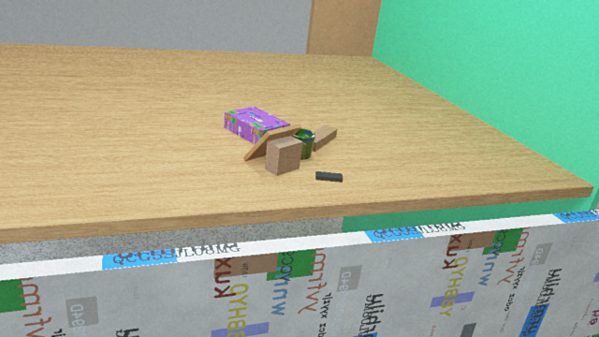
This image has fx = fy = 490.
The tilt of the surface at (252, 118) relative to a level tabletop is 0 deg.
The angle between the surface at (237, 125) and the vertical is 0 deg.
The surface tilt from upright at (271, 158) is 0 deg.
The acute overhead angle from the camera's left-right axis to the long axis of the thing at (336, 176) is 1 deg.
